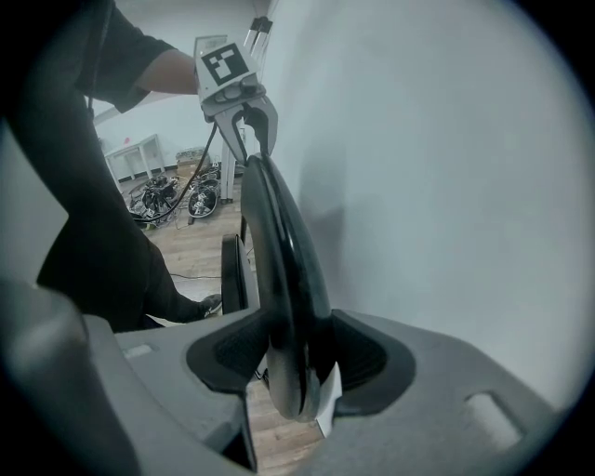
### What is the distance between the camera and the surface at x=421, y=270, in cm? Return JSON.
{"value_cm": 11.0}

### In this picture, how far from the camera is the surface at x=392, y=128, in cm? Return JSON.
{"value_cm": 11.3}

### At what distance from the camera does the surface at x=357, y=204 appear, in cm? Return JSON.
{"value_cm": 18.7}

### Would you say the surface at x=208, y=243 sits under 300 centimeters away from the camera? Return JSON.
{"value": true}

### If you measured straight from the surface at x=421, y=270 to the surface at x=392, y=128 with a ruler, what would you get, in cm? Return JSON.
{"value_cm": 15.3}

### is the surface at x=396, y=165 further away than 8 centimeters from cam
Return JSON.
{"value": true}

